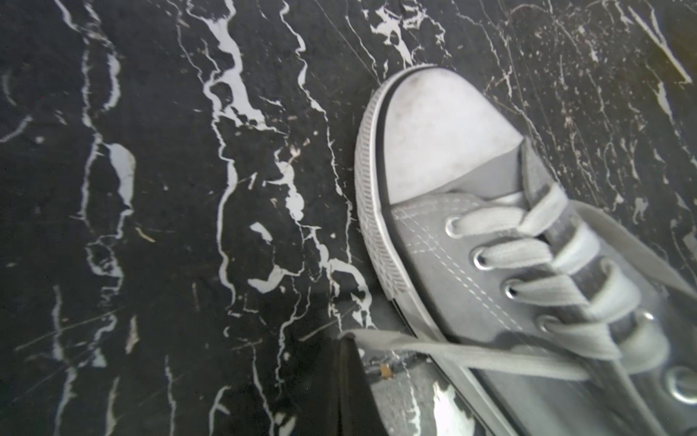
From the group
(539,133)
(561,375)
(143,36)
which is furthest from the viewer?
(539,133)

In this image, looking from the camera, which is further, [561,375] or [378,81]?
[378,81]

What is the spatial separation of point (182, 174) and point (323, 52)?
9.4 centimetres

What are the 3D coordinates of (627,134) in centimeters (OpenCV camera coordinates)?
(20.7, -5.2, 17.5)

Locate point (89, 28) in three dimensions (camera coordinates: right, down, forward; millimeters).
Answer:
(-116, -79, 112)

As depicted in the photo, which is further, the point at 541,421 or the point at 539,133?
the point at 539,133

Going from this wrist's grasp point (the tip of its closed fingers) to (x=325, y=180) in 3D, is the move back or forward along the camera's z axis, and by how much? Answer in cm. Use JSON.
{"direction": "forward", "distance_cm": 2.6}

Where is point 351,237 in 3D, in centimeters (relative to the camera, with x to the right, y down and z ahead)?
(0.5, 1.1, 11.9)

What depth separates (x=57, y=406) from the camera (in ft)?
0.280

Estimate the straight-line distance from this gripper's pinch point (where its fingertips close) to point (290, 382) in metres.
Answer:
0.027

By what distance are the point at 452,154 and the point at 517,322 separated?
0.225ft

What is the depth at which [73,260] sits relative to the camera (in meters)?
0.094

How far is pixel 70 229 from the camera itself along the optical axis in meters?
0.096

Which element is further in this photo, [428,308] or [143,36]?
[143,36]

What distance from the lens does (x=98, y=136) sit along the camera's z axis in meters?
0.104

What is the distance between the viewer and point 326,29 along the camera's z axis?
138 millimetres

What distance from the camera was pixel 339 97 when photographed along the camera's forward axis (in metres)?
0.132

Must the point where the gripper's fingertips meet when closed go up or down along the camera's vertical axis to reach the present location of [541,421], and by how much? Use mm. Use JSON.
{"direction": "down", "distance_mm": 25}

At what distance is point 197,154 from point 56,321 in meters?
0.077

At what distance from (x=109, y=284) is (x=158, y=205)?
3.3cm

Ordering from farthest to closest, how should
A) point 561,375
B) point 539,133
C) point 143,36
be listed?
point 539,133 → point 143,36 → point 561,375

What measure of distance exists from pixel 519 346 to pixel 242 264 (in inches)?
4.54

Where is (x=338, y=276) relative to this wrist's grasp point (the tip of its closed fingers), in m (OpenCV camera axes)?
(-0.001, -0.022, 0.019)

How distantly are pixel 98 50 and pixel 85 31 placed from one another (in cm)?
1.0

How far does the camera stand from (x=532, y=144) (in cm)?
15.5

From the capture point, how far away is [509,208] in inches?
3.84

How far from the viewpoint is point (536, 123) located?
0.521ft
